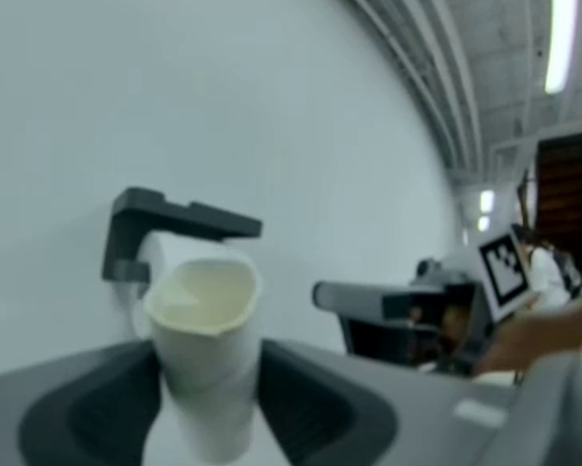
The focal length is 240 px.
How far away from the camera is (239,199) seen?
39.2 cm

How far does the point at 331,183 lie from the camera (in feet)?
2.09

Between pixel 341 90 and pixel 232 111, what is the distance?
550 millimetres

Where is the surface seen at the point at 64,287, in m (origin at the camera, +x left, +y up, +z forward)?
(0.241, -0.066, 0.185)

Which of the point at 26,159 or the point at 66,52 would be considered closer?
the point at 26,159

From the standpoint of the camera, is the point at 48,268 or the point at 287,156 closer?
the point at 48,268

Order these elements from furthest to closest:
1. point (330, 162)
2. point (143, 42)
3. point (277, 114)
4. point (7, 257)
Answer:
point (330, 162)
point (277, 114)
point (143, 42)
point (7, 257)

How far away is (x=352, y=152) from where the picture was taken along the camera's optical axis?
0.77 metres

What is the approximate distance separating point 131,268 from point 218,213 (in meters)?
0.10

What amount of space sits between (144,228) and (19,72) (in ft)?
0.88

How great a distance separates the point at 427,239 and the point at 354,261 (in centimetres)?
112.4

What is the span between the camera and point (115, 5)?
225mm

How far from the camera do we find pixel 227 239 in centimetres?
36.4

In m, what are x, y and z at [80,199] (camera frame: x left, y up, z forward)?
(0.235, 0.038, 0.203)

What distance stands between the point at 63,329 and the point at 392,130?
1.42 meters

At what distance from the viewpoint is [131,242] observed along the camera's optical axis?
239mm

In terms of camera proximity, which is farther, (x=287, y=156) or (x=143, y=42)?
(x=287, y=156)

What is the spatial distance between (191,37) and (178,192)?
30.4 cm

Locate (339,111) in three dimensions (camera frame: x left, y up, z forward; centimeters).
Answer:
(-17.0, 37.7, 74.2)

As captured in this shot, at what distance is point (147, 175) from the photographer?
27.1 centimetres

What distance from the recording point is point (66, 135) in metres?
0.19

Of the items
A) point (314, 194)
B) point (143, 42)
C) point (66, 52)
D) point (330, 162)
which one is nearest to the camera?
point (66, 52)

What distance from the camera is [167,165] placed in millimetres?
294
